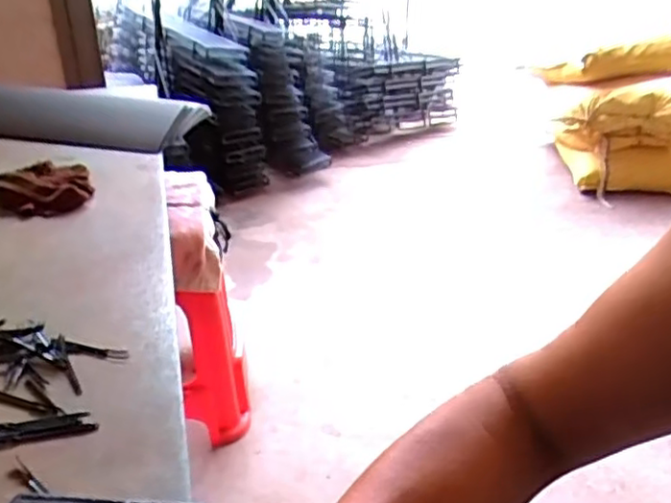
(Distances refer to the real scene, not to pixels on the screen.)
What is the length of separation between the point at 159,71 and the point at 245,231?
0.567 metres

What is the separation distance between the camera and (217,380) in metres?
1.297

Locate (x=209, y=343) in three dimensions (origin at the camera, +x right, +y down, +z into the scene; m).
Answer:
(-0.238, 0.173, 1.258)

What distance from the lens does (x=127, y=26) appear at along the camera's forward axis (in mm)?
2274

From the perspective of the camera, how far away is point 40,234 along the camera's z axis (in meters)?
0.913

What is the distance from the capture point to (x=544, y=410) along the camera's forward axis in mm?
353

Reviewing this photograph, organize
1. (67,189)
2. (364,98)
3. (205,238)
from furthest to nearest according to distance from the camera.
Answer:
(364,98), (205,238), (67,189)

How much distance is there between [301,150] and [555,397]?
190.2cm

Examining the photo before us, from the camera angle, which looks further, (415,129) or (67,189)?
(415,129)

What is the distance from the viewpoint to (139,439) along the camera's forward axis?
60.6 cm

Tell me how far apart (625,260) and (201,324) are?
1522 mm

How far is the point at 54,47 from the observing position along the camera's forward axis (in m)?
1.820

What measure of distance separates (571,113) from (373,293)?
0.979 m

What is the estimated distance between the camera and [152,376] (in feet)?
2.242

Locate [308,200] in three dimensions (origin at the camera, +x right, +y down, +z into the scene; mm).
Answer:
(-86, -164, 2126)

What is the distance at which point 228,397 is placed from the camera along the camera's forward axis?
1314mm

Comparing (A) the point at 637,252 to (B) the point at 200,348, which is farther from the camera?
(A) the point at 637,252

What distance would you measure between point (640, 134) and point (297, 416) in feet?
5.037

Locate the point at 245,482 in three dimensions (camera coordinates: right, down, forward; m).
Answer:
(-0.171, 0.437, 1.260)

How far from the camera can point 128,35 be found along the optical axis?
7.540 feet

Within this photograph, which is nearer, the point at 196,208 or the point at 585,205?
the point at 196,208

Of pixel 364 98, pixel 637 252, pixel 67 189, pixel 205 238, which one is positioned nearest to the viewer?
pixel 67 189

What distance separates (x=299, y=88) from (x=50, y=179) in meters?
1.212
